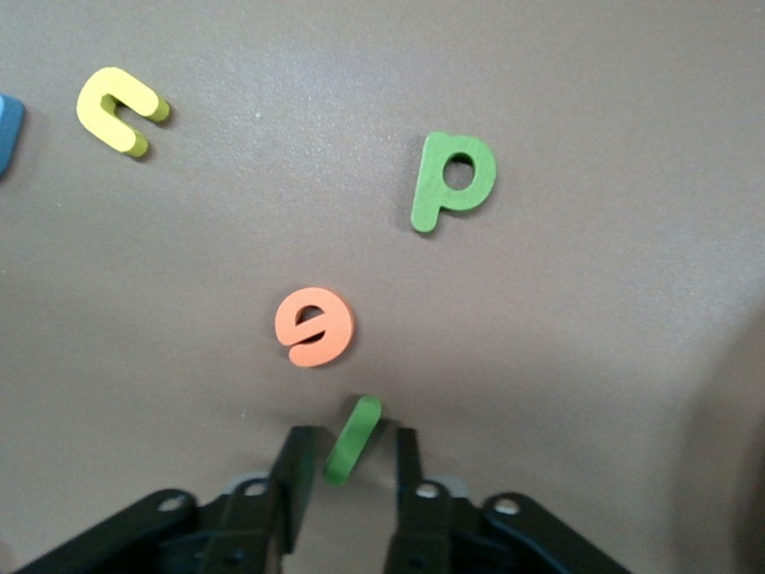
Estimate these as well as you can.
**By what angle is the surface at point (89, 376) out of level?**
~0°

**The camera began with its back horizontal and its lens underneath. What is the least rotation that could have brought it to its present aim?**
~4°

